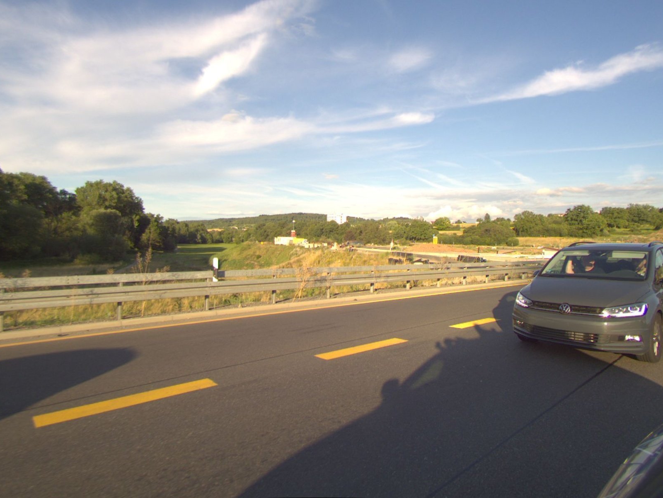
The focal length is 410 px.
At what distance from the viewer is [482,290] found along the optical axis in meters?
15.0

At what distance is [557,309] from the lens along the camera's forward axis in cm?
596

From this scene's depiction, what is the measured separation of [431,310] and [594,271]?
3611 mm

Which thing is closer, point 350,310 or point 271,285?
point 350,310

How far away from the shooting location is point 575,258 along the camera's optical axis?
7.77 meters

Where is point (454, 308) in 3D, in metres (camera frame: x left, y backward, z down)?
(-3.07, -10.35, 1.42)

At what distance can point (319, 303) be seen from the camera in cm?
1095

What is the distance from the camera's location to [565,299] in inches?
235

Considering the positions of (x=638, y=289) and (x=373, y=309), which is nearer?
(x=638, y=289)

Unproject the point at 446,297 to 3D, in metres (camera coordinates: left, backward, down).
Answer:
(-3.55, -12.82, 1.42)

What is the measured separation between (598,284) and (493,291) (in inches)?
356

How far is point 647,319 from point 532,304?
1.37 meters

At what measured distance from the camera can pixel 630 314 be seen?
5475mm

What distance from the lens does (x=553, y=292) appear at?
6.10 meters

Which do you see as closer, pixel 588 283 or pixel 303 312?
pixel 588 283

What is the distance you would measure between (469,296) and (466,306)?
2.42m

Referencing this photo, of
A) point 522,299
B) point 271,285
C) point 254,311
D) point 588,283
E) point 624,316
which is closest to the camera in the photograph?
point 624,316

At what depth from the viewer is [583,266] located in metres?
7.61

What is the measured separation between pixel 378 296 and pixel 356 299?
97 cm

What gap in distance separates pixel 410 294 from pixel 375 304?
2.95 m

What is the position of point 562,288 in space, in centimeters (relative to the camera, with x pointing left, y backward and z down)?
(-336, -610, 54)

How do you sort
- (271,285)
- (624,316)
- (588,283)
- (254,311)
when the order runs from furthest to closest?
(271,285), (254,311), (588,283), (624,316)

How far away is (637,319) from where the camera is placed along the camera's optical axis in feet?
17.7
